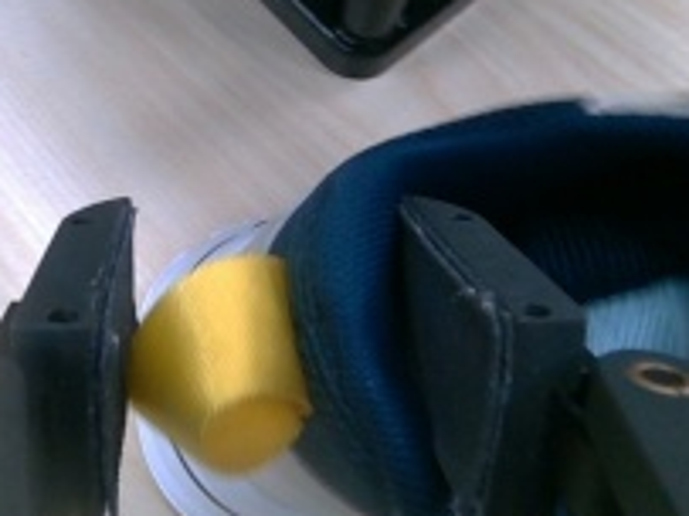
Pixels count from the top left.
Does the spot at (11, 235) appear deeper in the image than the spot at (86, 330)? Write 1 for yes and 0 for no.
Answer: 1
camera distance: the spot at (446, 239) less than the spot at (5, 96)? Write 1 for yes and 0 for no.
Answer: 1
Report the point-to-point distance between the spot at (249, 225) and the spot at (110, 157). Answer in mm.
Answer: 43
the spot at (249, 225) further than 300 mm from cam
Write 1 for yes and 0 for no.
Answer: 0
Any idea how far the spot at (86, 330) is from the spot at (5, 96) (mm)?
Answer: 152
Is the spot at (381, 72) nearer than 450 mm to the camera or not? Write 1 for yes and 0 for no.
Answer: 1
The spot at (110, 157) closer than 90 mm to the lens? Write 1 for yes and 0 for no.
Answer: 0
